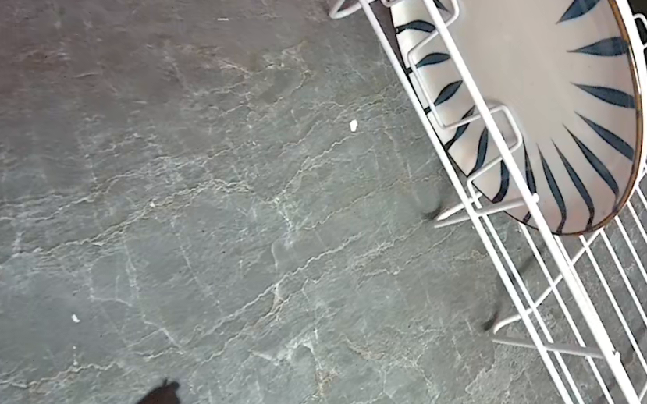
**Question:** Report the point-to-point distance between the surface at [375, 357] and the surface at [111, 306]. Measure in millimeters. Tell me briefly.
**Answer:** The distance is about 140 mm.

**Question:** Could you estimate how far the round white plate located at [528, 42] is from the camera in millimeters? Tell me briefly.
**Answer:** That's 253 mm.

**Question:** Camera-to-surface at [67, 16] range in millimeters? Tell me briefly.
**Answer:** Its depth is about 288 mm.

